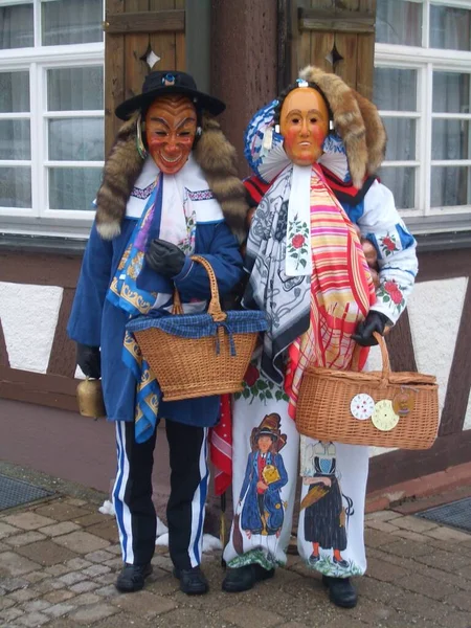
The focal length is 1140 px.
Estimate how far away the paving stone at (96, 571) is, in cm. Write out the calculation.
Opposite edges: (82, 572), (108, 567)
Physical size ≈ 10.9 cm
Size in pixels = sqrt((108 - 82)^2 + (572 - 567)^2) = 26 px
Depth = focal length * physical size / size in pixels = 1140 * 10.9 / 26 = 477.9 cm
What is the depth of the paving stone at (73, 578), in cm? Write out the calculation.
Opposite edges: (61, 581), (84, 574)
Physical size ≈ 9.5 cm
Size in pixels = sqrt((84 - 61)^2 + (581 - 574)^2) = 24 px
Depth = focal length * physical size / size in pixels = 1140 * 9.5 / 24 = 451.2 cm
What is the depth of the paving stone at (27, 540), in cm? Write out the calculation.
Opposite edges: (6, 543), (43, 534)
Physical size ≈ 16.6 cm
Size in pixels = sqrt((43 - 6)^2 + (543 - 534)^2) = 38 px
Depth = focal length * physical size / size in pixels = 1140 * 16.6 / 38 = 498.0 cm
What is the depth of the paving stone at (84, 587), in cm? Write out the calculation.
Opposite edges: (70, 590), (98, 584)
Physical size ≈ 10.8 cm
Size in pixels = sqrt((98 - 70)^2 + (590 - 584)^2) = 29 px
Depth = focal length * physical size / size in pixels = 1140 * 10.8 / 29 = 424.6 cm
